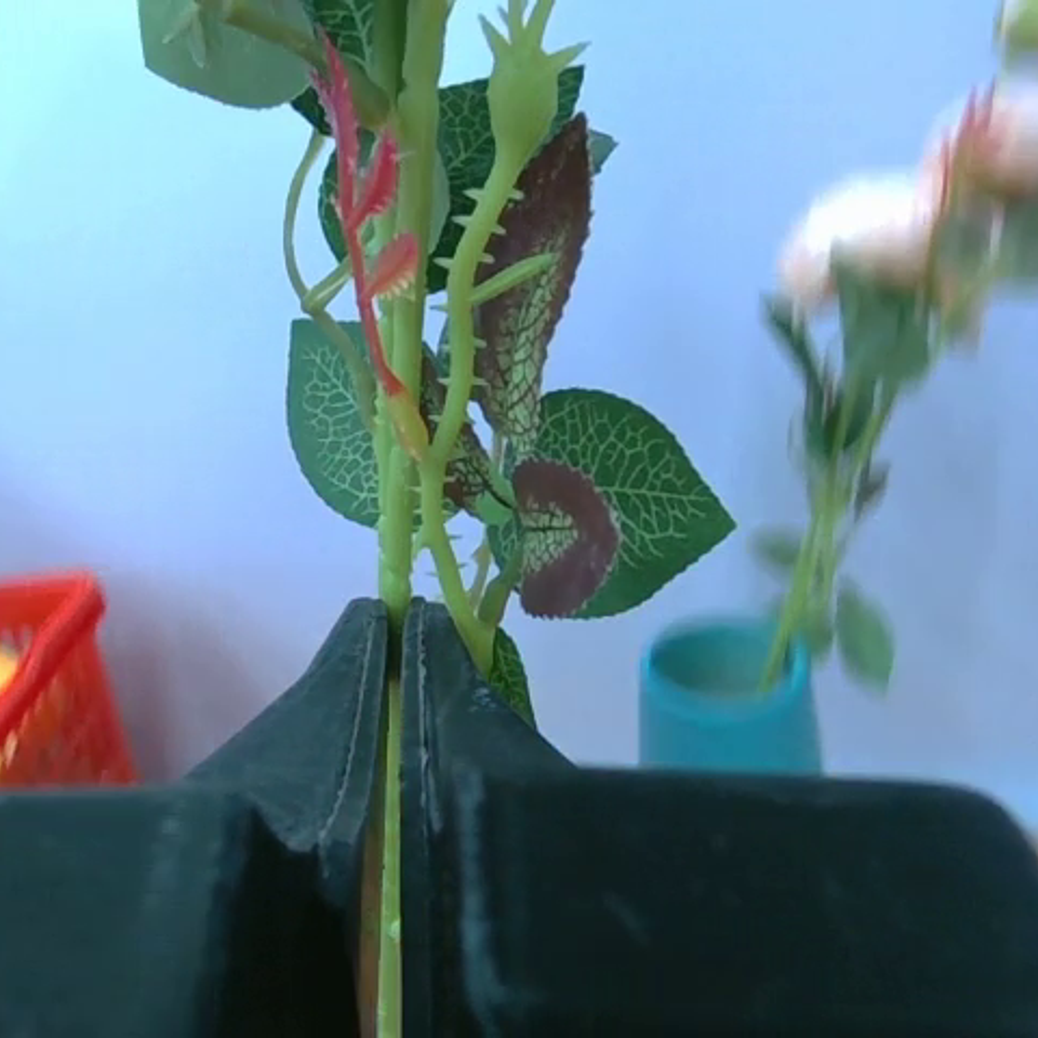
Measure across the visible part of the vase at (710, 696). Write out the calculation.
Physical size ≈ 7.0 cm
Endpoints: (641, 696), (812, 696)
Size in the image = 812 - 641 = 171 px
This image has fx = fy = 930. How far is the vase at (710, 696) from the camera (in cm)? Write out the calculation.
Depth = focal length × physical size / size in the image = 930 × 7.0 / 171 = 38.1 cm
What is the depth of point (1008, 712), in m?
0.53
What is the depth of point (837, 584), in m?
0.41
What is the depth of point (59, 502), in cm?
63.4
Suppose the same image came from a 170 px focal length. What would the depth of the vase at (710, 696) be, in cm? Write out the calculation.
Depth = focal length × physical size / size in the image = 170 × 7.0 / 171 = 7.0 cm
